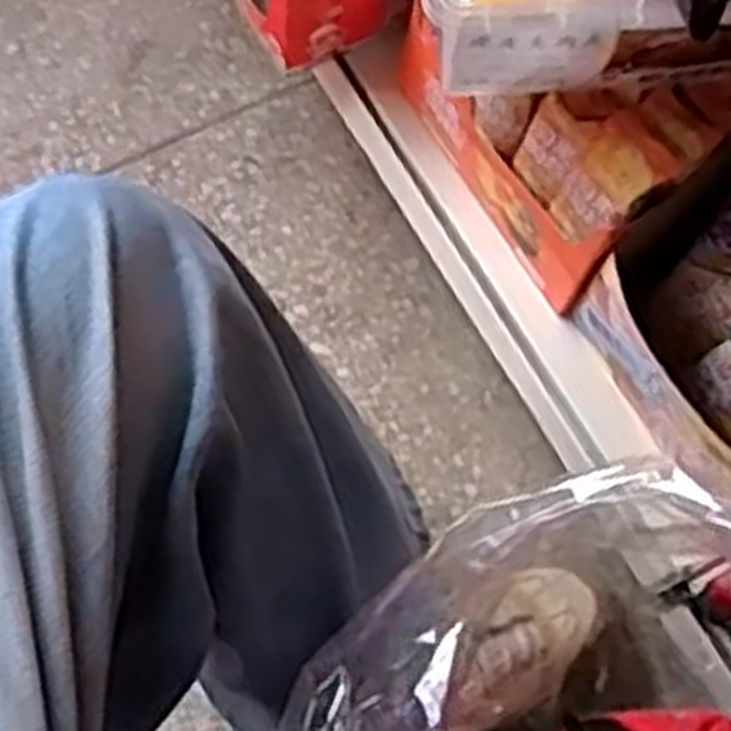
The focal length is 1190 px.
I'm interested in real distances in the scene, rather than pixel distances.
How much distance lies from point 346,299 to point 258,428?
0.343 meters

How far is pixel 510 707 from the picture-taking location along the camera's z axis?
0.756 meters

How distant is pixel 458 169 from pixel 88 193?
34.1cm

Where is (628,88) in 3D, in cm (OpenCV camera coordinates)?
(14.3, -15.2, 65.1)

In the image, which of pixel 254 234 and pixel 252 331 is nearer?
pixel 252 331

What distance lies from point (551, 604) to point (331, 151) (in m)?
0.383

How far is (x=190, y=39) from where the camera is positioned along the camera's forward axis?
97.9cm

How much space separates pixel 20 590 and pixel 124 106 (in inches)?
22.57

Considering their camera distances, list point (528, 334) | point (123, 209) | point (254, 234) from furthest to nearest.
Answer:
point (254, 234)
point (528, 334)
point (123, 209)

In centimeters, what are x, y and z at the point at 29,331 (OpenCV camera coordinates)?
(-13.8, -1.4, 48.2)

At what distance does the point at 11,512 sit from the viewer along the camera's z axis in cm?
46.6

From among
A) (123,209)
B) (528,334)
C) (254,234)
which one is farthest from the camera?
(254,234)

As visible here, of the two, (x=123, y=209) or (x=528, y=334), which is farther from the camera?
(x=528, y=334)

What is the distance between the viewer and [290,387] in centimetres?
59.2

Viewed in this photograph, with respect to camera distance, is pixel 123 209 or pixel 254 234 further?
pixel 254 234

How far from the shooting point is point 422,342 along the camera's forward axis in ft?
2.995

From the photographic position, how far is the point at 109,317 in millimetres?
498

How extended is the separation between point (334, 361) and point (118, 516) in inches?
16.20

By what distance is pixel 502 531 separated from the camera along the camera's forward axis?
54.5 centimetres

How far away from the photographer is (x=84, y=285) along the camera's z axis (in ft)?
1.621

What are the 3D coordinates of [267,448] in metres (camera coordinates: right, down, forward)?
(-0.050, 0.040, 0.603)

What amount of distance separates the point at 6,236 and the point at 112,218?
4.6 centimetres

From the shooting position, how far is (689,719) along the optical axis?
63.2cm
